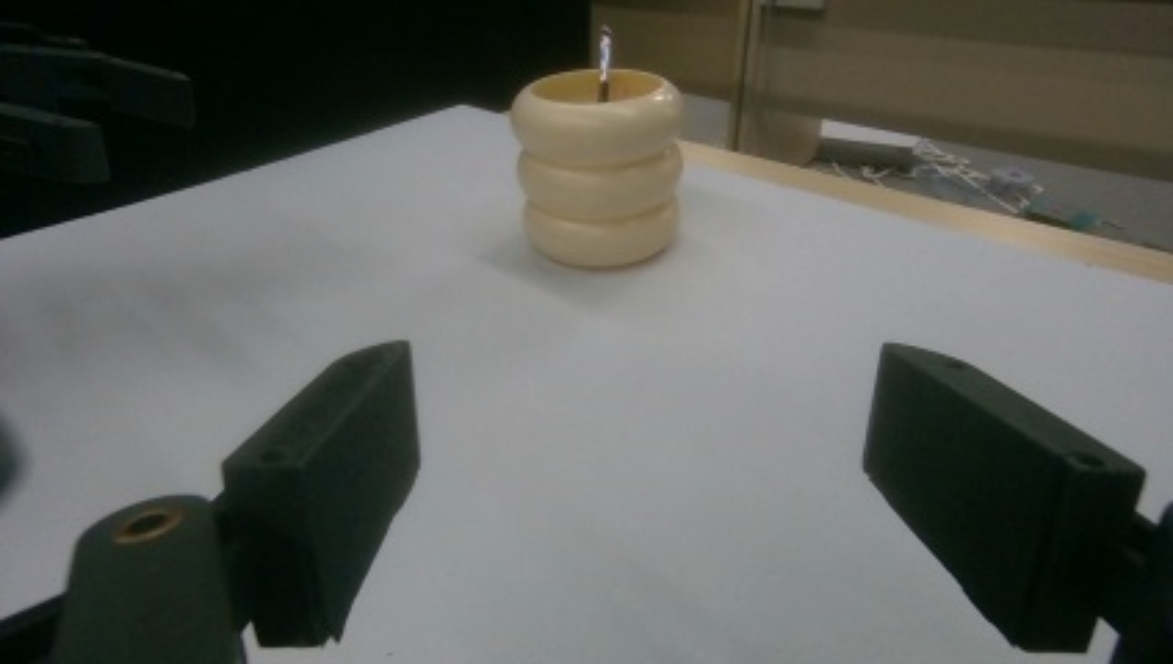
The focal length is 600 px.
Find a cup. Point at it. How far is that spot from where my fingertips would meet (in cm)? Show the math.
Where the fingertips would meet: pixel (632, 367), depth ≈ 11.2 cm
Cup: pixel (601, 164), depth ≈ 33.3 cm
Forward = object depth - fingertip depth = 33.3 - 11.2 = 22.1 cm
Right of the fingertips ≈ 0.0 cm
Down from the fingertips ≈ -9.9 cm
Distance = √(forward² + right² + down²) = √(22.1² + 0.0² + (-9.9)²) = 24.2 cm
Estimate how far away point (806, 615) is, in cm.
19.8
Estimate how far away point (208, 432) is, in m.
0.274
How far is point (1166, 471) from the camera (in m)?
0.240
